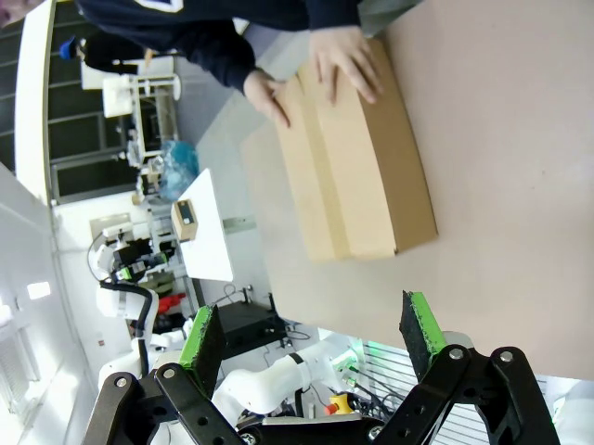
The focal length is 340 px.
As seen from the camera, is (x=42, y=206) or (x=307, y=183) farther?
(x=42, y=206)

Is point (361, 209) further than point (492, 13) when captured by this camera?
Yes

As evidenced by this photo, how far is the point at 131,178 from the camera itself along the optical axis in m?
4.84

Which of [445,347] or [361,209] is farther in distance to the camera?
[361,209]

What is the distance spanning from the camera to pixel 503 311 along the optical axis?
1.409ft

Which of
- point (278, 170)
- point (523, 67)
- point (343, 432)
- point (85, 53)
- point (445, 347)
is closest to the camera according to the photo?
point (343, 432)

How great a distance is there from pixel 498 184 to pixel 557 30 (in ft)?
0.76

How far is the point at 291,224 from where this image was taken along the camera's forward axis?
3.019 ft

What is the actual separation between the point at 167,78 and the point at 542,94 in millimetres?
4641

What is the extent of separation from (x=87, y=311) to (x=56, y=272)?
31.31 inches

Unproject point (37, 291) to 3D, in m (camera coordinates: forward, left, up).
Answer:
(3.207, 3.176, -0.756)

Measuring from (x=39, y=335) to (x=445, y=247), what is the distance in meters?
4.14

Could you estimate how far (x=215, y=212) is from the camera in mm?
1597

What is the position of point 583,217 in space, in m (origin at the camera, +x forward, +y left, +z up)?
(0.306, -0.349, 0.015)

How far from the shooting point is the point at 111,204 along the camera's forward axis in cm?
466.5

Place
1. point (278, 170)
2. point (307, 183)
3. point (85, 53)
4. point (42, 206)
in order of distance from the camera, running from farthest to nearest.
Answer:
point (42, 206)
point (85, 53)
point (278, 170)
point (307, 183)

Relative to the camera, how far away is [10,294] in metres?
2.48

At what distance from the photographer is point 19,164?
3.78m

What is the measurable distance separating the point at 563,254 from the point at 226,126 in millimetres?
3168

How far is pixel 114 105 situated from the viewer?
3622mm

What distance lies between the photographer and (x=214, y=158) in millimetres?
3574

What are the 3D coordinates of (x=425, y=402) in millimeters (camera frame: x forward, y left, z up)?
(75, -33, -45)

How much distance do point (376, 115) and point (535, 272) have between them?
1.062ft
